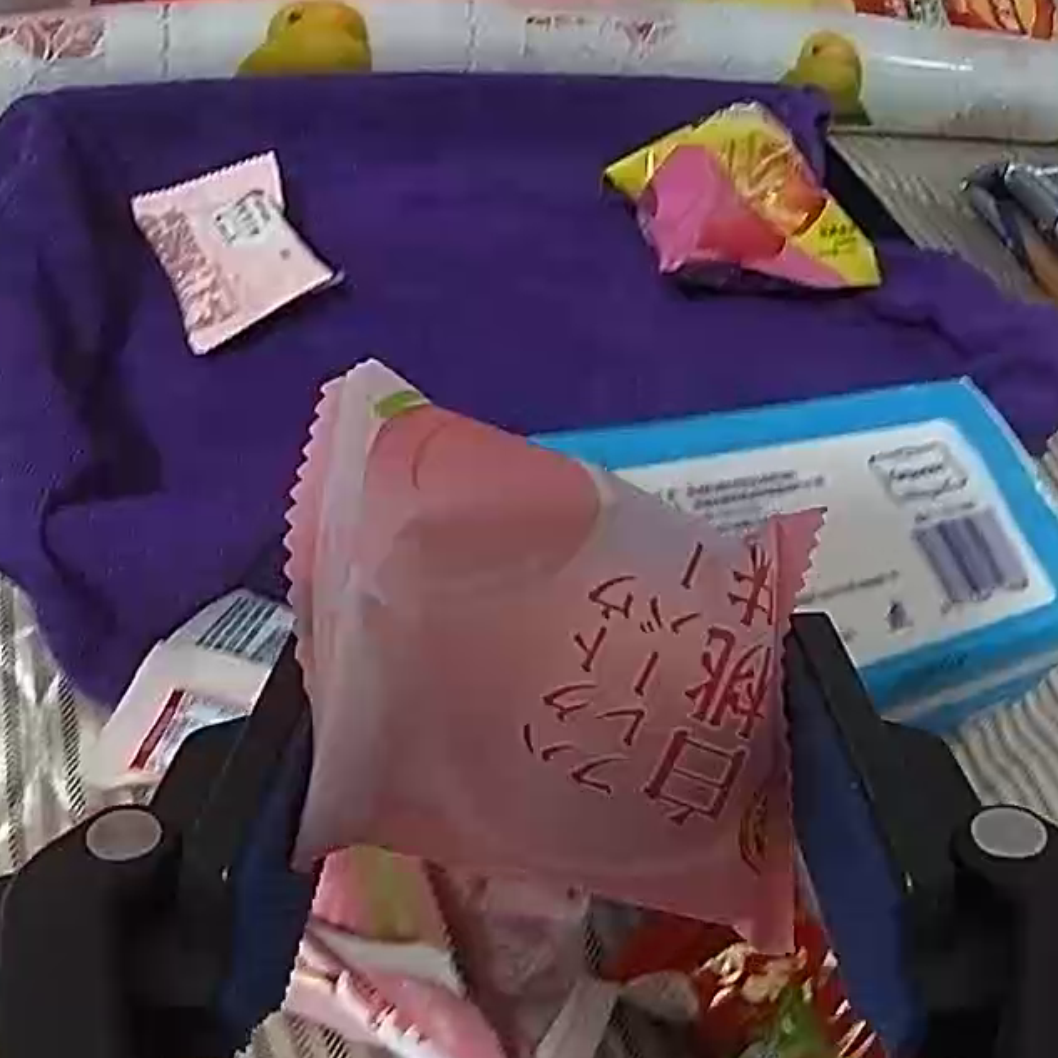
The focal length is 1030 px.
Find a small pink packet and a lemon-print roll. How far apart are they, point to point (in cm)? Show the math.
Small pink packet: pixel (229, 246), depth ≈ 32.4 cm
Lemon-print roll: pixel (330, 61), depth ≈ 38.0 cm
Offset in the image plane ≈ 8.2 cm
Depth offset = 38.0 − 32.4 = 5.6 cm
Straight-line distance = √(offset in the image plane² + depth offset²) = √(8.2² + 5.6²) = 9.9 cm
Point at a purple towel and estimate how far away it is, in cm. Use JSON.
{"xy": [480, 253], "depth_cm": 37.8}
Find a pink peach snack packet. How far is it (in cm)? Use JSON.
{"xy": [530, 654], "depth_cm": 10.0}
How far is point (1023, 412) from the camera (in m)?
0.34
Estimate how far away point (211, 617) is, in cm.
23.9
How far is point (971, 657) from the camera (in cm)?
23.0
